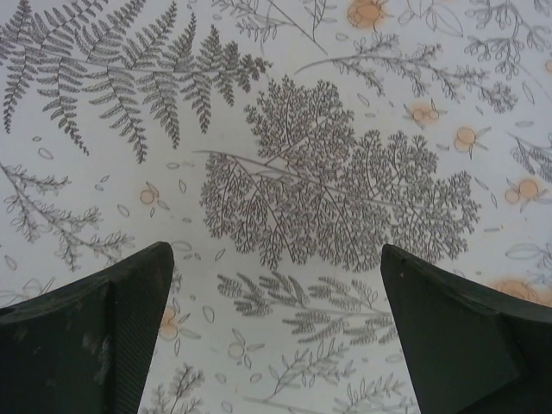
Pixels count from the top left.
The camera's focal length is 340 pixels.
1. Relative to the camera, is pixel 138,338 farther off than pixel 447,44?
no
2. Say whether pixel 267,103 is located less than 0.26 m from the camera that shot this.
yes
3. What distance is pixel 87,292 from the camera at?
about 0.086 m
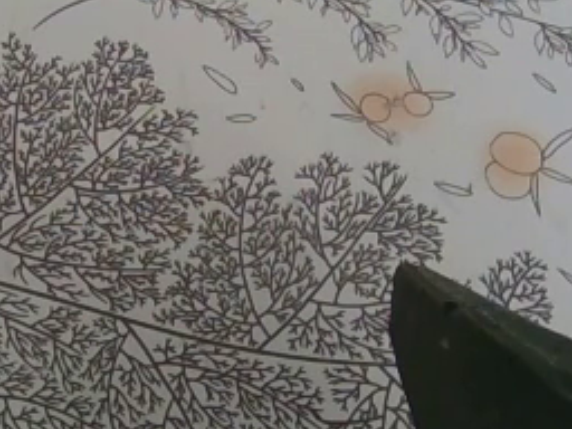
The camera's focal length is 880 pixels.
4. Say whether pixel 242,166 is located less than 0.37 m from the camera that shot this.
yes
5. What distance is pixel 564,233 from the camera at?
about 0.194 m
